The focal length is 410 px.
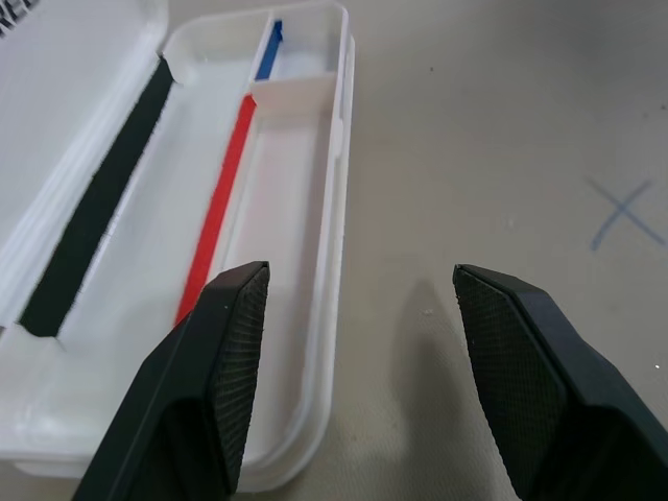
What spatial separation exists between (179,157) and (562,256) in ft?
0.454

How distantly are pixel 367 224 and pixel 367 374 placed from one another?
0.047 m

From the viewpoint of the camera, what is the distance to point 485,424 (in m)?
0.093

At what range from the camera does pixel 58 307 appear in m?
0.119

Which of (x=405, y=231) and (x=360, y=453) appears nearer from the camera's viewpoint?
(x=360, y=453)

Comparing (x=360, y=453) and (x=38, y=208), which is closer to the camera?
(x=360, y=453)

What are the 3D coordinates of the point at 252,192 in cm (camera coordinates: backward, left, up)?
(-14.6, 2.9, 2.1)

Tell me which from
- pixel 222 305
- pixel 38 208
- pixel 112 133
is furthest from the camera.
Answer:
pixel 112 133

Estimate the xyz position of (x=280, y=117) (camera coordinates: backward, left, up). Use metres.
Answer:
(-0.165, 0.021, 0.054)

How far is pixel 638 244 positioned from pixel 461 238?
0.049 m

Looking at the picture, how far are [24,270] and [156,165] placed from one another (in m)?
0.062

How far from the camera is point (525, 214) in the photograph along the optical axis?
127 millimetres

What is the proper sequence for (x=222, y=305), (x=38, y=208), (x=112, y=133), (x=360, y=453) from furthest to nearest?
(x=112, y=133)
(x=38, y=208)
(x=360, y=453)
(x=222, y=305)

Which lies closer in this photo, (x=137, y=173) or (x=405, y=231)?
(x=405, y=231)

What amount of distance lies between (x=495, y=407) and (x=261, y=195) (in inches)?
3.90

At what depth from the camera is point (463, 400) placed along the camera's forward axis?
0.097m

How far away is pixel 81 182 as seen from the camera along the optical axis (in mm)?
136

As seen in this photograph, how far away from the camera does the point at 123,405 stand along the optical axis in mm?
61

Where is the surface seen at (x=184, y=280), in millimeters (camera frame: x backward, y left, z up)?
(-126, 46, -8)

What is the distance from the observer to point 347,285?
11.9 centimetres

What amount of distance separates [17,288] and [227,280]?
2.91 inches

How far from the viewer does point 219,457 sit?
2.53 inches

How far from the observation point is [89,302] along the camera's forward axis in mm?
125
